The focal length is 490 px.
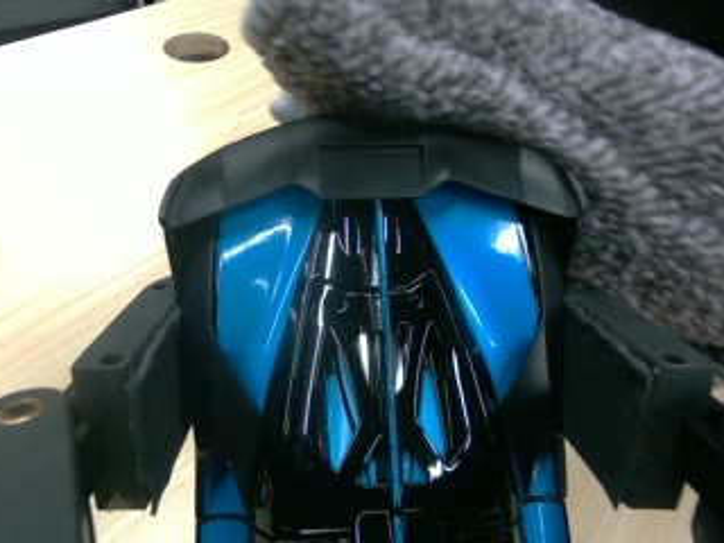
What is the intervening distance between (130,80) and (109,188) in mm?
115

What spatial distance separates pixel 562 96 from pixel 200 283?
73 millimetres

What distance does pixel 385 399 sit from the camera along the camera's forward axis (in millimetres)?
76

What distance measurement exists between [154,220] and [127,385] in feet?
0.662

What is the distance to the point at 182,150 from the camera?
0.281m

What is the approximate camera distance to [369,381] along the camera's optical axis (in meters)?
0.077

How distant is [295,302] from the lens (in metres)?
0.079

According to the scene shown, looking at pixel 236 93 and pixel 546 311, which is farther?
pixel 236 93

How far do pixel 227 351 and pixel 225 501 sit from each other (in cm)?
2.2

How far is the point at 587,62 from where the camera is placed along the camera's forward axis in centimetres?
9.1

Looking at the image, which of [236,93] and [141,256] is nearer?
[141,256]

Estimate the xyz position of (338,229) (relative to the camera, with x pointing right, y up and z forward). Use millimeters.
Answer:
(-4, 7, 82)

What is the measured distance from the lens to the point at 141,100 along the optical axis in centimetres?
31.0

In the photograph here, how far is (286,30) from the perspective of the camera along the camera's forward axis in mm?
87

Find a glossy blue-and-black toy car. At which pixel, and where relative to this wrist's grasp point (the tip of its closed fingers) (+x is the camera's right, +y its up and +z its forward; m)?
(378, 340), offset (0.003, -0.003, -0.035)

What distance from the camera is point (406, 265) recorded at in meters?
0.082

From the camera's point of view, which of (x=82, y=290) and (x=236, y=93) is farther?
(x=236, y=93)

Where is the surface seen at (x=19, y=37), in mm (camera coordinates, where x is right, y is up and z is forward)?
(-586, 401, 786)
